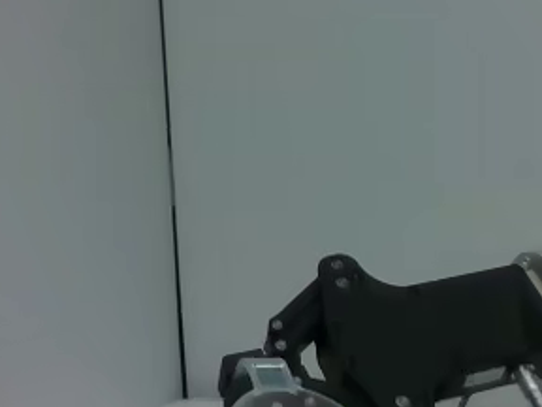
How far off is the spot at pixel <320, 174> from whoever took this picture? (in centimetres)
about 89.5 centimetres
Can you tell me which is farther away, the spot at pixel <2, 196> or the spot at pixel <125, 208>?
the spot at pixel <125, 208>
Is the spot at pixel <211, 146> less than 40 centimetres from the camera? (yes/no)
no
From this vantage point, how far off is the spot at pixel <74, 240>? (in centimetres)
about 78.4 centimetres
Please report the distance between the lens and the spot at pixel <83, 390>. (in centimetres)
about 80.3 centimetres
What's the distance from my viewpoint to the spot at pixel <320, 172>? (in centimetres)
about 89.4 centimetres
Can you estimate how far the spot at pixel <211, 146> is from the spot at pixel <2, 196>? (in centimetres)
about 25.6 centimetres
